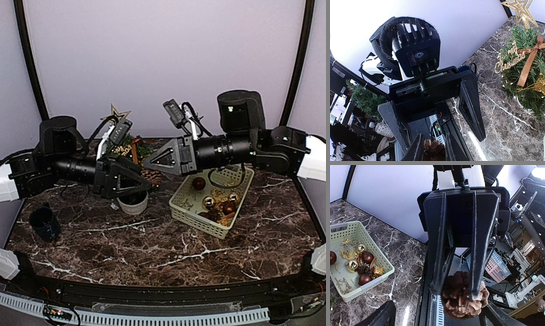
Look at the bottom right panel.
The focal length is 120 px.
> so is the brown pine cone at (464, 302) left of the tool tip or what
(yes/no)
no
